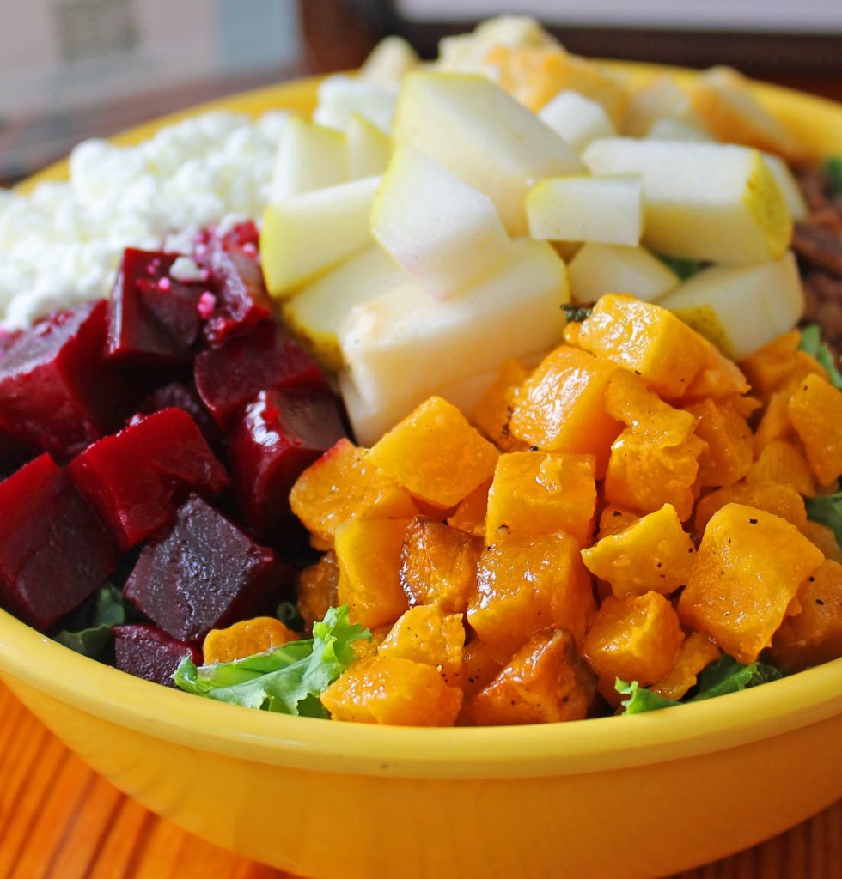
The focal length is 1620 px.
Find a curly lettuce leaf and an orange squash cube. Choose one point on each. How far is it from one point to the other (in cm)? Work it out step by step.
Curly lettuce leaf: at (281, 669), depth ≈ 24.8 cm
Orange squash cube: at (745, 578), depth ≈ 23.8 cm
Gap in the image plane ≈ 7.1 cm
Depth gap = 24.8 - 23.8 = 1.0 cm
Straight-line distance = √(gap in the image plane² + depth gap²) = √(7.1² + 1.0²) = 7.2 cm
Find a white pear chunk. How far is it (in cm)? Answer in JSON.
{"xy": [454, 327], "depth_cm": 28.3}
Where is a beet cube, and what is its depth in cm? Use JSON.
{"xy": [146, 474], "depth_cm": 26.9}
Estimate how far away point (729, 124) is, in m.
0.366
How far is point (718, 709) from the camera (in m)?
0.222
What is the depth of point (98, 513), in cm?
27.4
